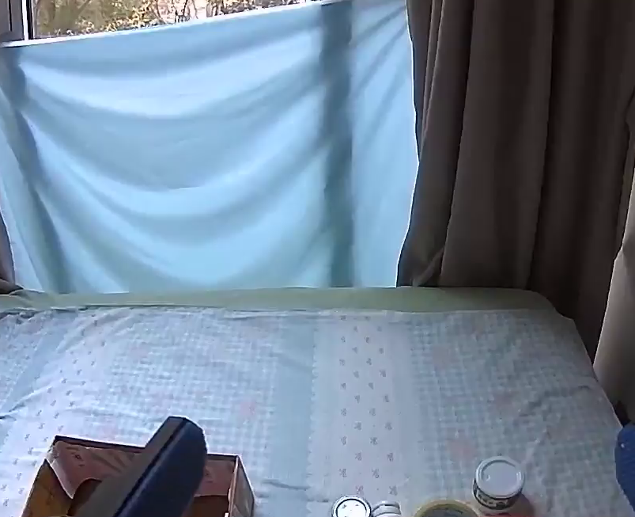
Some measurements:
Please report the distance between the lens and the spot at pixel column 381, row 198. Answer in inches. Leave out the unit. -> 46.4
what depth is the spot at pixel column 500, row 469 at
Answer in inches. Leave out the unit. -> 22.4
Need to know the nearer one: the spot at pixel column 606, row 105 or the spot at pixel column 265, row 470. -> spot at pixel column 265, row 470
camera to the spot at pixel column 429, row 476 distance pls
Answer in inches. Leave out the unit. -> 24.8
